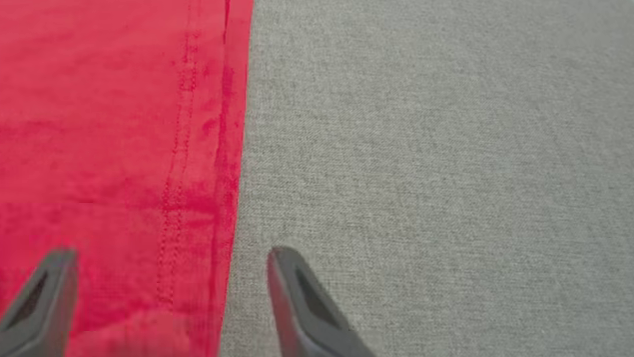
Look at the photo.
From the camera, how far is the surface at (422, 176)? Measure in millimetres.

216 millimetres.

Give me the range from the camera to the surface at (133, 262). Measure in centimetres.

15.2 centimetres.

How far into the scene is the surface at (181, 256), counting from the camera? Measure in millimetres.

158 millimetres.

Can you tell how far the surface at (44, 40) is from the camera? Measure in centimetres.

19.7 centimetres.

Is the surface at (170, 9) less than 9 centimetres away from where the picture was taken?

No.

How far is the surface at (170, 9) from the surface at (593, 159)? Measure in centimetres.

20.5 centimetres.

